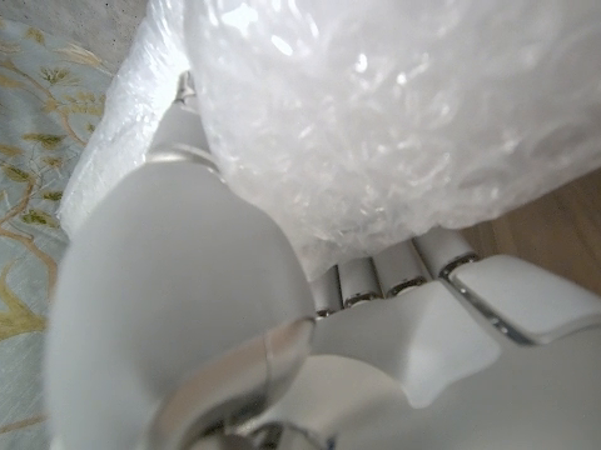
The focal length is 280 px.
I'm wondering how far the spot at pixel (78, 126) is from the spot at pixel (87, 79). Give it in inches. approximately 6.2 in
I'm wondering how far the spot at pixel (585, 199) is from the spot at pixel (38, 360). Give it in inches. approximately 19.9 in
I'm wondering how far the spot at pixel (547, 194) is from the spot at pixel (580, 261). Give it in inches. approximately 2.2 in
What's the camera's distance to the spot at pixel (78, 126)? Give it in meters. approximately 0.575 m
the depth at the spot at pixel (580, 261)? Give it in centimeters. approximately 13.7 cm
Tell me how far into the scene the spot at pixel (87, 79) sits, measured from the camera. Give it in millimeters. approximately 663 mm
